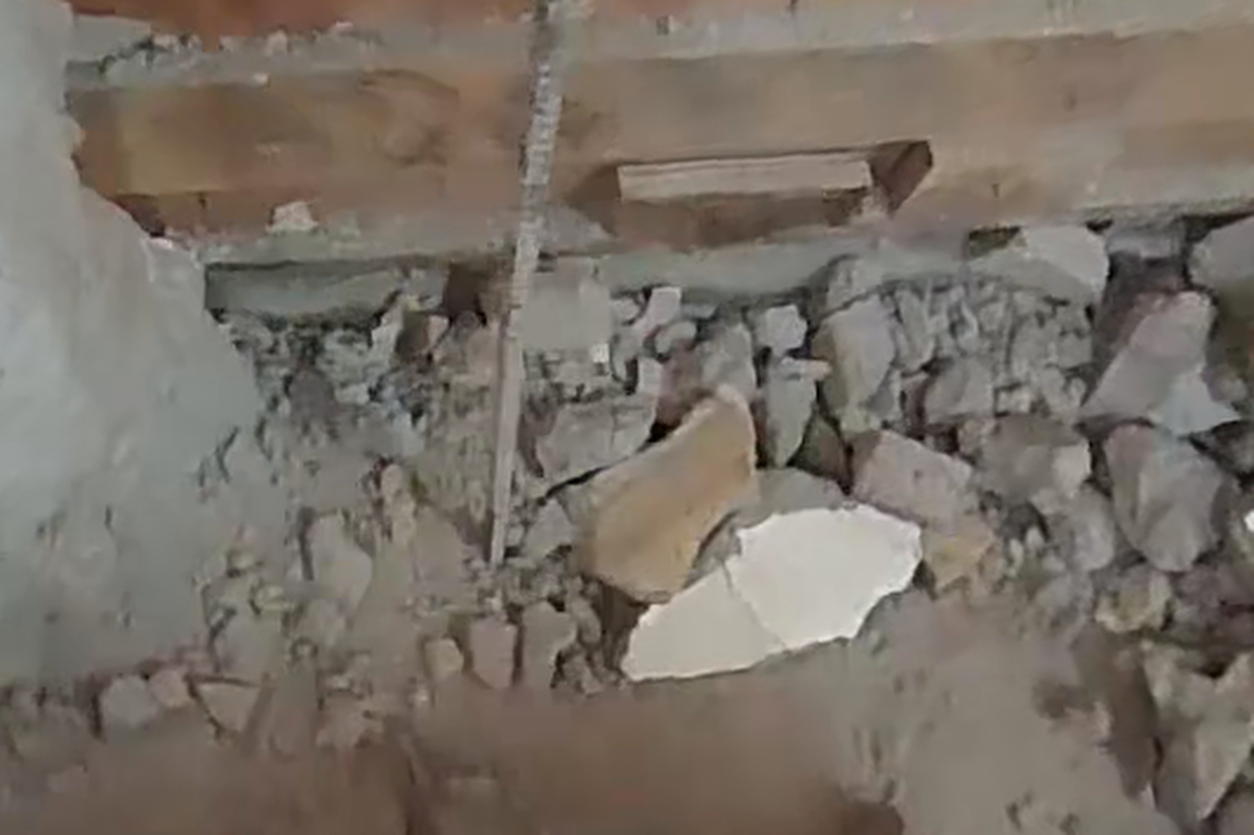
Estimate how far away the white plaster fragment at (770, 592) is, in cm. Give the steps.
Opposite edges: (629, 635), (922, 551)
Real span: about 16.4 cm
Span in the image = sqrt((922 - 629)^2 + (635 - 551)^2) = 305 px
Focal length: about 1330 px
Distance = focal length * real span / span in the image = 1330 * 16.4 / 305 = 71.5 cm
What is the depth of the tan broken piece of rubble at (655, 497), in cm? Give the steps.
Opposite edges: (742, 398), (600, 581)
Real span: about 12.3 cm
Span in the image = sqrt((742 - 600)^2 + (581 - 398)^2) = 232 px
Distance = focal length * real span / span in the image = 1330 * 12.3 / 232 = 70.5 cm
